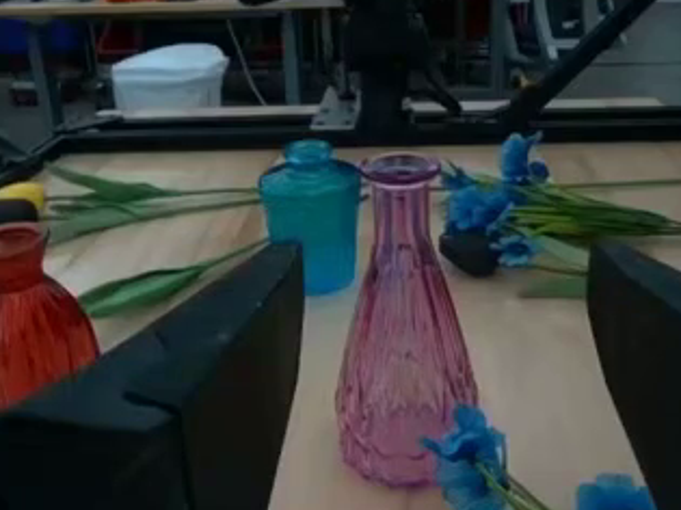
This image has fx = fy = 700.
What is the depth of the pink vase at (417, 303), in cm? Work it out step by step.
Physical size ≈ 14.7 cm
Edges: (395, 485), (435, 164)
Size in pixels = √((435 − 395)² + (485 − 164)²) = 323 px
Depth = focal length × physical size ÷ size in pixels = 700 × 14.7 ÷ 323 = 31.9 cm
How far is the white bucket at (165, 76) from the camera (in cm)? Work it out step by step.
Physical size ≈ 36.1 cm
Edges: (113, 81), (223, 73)
Size in pixels = √((223 − 113)² + (81 − 73)²) = 110 px
Depth = focal length × physical size ÷ size in pixels = 700 × 36.1 ÷ 110 = 229.7 cm
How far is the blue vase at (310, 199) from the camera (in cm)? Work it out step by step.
Physical size ≈ 10.5 cm
Edges: (310, 141), (310, 294)
Size in pixels = 294 − 141 = 153 px
Depth = focal length × physical size ÷ size in pixels = 700 × 10.5 ÷ 153 = 48.0 cm
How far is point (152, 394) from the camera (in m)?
0.06
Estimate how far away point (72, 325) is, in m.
0.35
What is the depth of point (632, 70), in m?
4.09
